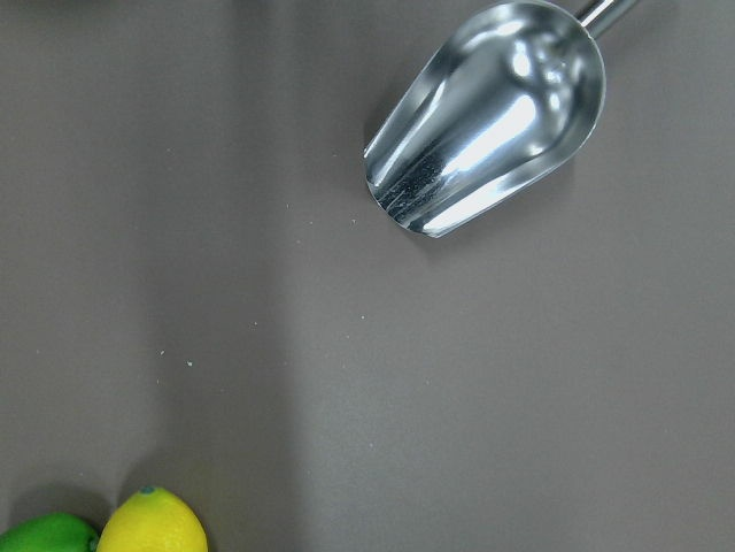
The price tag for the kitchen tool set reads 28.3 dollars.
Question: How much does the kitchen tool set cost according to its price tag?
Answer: The kitchen tool set costs 28.3 dollars.

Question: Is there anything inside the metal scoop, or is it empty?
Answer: It's empty

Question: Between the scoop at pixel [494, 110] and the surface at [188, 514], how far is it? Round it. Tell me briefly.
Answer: I'd say 31 cm.

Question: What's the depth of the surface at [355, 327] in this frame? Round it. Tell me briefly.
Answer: That's 35 cm.

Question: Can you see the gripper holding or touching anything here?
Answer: No, the gripper isn't visible in this photo, so nothing can be seen in its grasp.

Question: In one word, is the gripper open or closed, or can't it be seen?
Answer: Unseen

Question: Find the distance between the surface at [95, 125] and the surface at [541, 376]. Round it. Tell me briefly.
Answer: My estimate is 33 cm.

